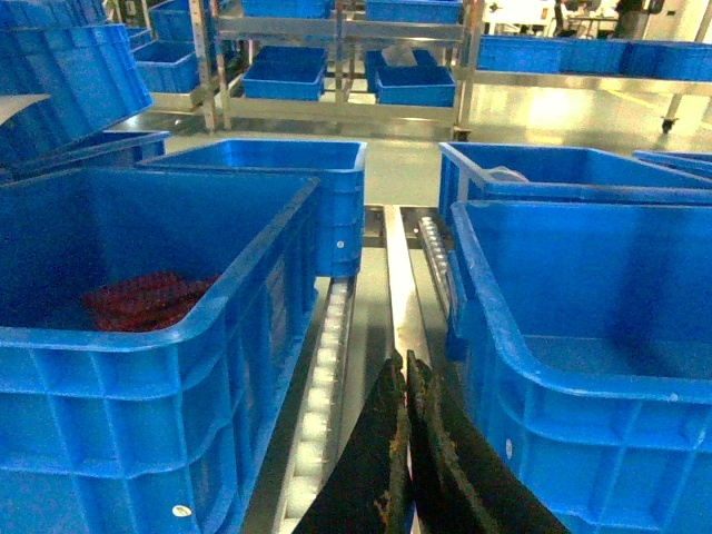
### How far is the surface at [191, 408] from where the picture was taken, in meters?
Somewhere near 0.219 m.

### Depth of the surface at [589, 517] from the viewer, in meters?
About 0.208 m from the camera.

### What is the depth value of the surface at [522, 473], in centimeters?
It's 21.0 cm away.

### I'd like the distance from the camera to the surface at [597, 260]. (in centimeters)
It's 49.0 cm away.

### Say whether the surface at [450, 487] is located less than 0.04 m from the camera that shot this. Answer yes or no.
No

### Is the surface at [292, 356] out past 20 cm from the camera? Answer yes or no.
Yes

